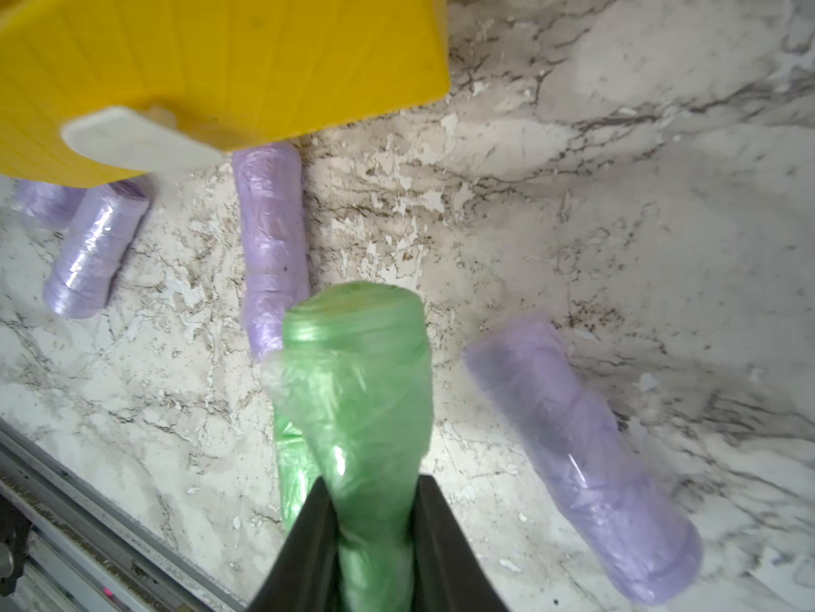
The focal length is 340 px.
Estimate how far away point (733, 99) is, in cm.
13.3
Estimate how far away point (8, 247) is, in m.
0.324
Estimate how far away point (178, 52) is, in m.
0.076
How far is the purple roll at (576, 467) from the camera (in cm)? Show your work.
Physical size ~ 3.3 cm
Edges: (547, 488), (620, 436)
Size in pixels = sqrt((620 - 547)**2 + (488 - 436)**2) = 90 px
Distance from the camera = focal length * physical size / size in pixels = 340 * 3.3 / 90 = 12.5 cm
